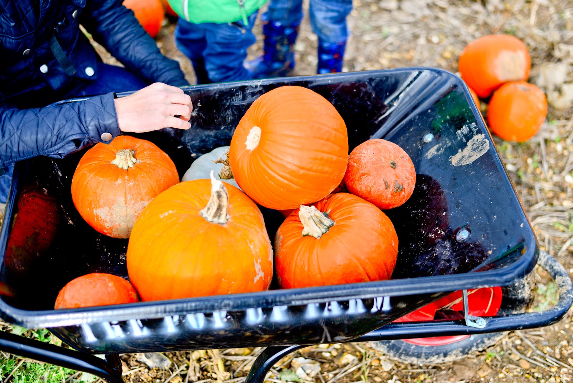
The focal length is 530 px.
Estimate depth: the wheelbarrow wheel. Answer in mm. Roughly 1002 millimeters.
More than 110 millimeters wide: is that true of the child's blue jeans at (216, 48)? Yep.
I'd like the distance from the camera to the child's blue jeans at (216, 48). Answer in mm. Roughly 1288 millimeters.
